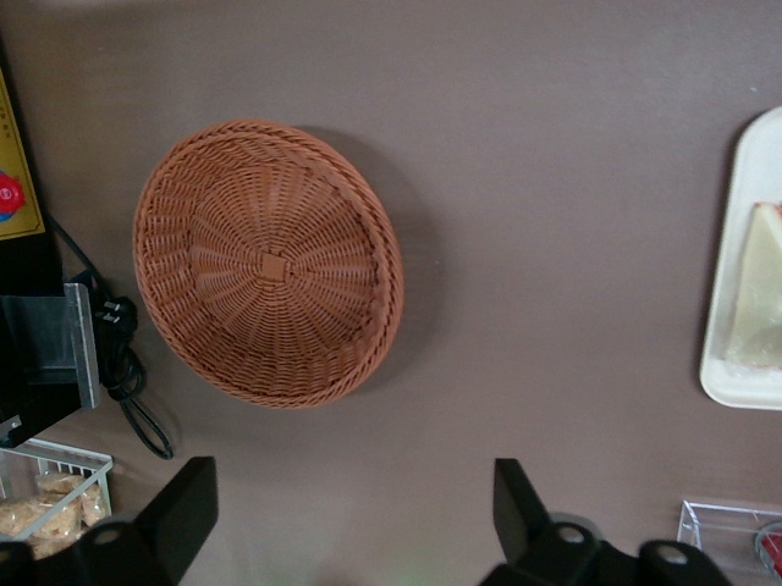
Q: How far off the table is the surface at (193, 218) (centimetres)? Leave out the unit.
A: 1.6
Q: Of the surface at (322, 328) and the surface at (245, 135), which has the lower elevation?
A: surface at (322, 328)
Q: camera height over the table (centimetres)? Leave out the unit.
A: 46.6
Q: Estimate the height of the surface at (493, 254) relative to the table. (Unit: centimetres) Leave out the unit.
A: 0.0
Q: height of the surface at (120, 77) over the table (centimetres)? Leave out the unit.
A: 0.0
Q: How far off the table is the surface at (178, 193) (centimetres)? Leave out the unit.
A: 3.5
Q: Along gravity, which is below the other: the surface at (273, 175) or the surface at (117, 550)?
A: surface at (273, 175)
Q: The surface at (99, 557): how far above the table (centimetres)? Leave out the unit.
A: 40.7
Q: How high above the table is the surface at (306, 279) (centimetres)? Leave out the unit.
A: 1.5
